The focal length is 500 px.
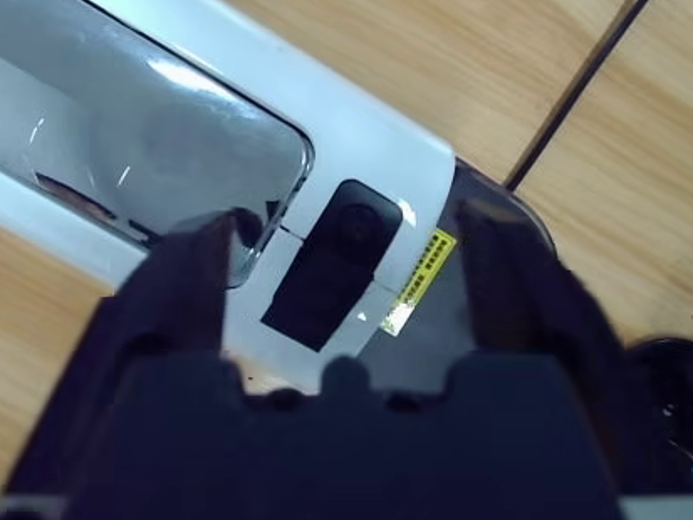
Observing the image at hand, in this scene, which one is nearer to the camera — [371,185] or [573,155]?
[371,185]

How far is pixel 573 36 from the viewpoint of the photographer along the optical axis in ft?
1.147

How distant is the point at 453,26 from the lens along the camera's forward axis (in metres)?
0.343

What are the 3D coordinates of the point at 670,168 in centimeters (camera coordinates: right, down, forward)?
(24.1, -6.8, 36.9)

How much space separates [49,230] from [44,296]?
0.244m

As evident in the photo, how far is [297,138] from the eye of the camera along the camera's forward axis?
0.134 m

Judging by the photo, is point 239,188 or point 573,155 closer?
point 239,188

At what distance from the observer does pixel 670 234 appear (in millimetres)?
377

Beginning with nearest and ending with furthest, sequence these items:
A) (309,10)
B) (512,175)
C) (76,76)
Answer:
1. (76,76)
2. (309,10)
3. (512,175)

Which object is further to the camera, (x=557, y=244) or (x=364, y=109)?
(x=557, y=244)

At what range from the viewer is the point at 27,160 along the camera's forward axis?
0.130 meters

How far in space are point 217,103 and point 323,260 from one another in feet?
0.167

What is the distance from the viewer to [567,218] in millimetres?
369

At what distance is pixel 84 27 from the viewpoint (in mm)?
127

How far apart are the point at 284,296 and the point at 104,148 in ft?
0.202

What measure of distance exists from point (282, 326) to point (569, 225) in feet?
0.972

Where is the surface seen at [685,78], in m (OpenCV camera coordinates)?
(0.248, -0.133, 0.360)

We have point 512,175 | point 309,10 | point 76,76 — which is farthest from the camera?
point 512,175

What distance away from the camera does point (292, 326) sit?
0.142 meters

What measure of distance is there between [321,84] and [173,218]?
0.057m

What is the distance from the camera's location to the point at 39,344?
354mm

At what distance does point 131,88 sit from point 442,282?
0.417 feet

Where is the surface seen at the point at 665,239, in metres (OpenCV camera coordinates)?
(0.241, -0.016, 0.377)
